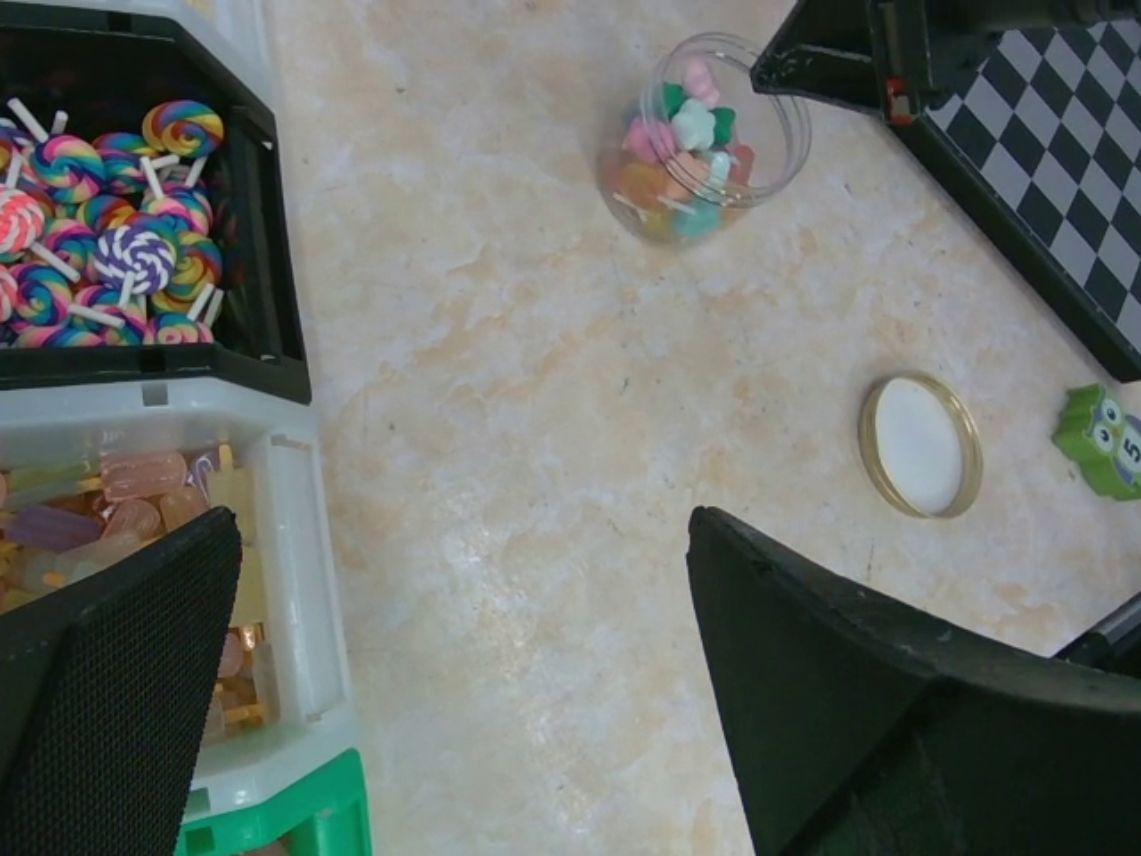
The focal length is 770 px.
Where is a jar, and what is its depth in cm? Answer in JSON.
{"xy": [705, 152], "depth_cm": 36.9}
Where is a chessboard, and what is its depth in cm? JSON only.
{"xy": [1063, 150], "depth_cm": 53.1}
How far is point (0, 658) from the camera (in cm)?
7.6
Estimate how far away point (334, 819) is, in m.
0.25
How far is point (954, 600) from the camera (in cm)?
42.8
